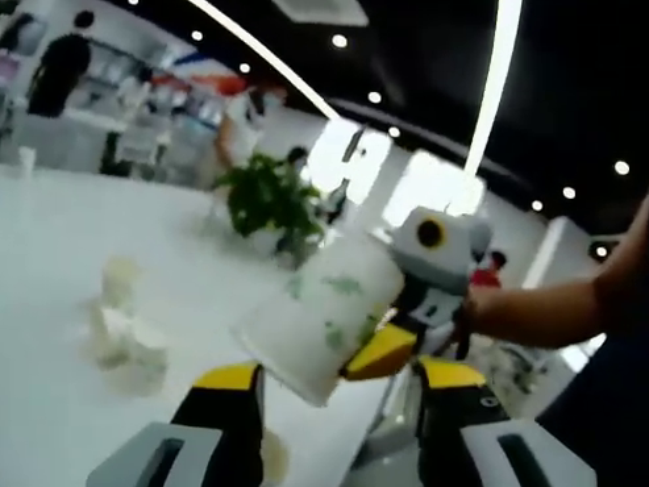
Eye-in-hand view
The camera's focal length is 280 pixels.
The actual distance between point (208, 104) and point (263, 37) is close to 2.44m.
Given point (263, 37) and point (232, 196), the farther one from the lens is point (263, 37).
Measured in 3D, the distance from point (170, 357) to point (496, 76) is 2.89m.
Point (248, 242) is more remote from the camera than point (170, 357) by 0.66m.
